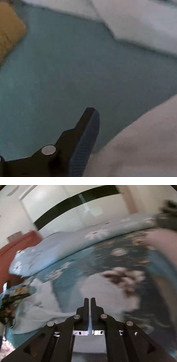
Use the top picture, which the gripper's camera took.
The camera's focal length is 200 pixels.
<question>If you measured from the camera, would the spot at x=24, y=18 or the spot at x=124, y=168 be closer?</question>
<answer>the spot at x=124, y=168</answer>
<question>What's the distance from my viewpoint to the teal floral bed @ x=78, y=63 in inches?</question>
<answer>7.3 inches</answer>
<question>What distance is the spot at x=19, y=71 from the camera at in inches?</question>
<answer>7.6 inches</answer>
<question>Is the spot at x=9, y=30 more remote from the camera than the spot at x=131, y=97?</question>
<answer>yes</answer>
<question>The spot at x=35, y=52 — depth in inches?</question>
<answer>7.9 inches</answer>
<question>is the spot at x=39, y=157 further away than 2 inches from cam</question>
<answer>yes</answer>
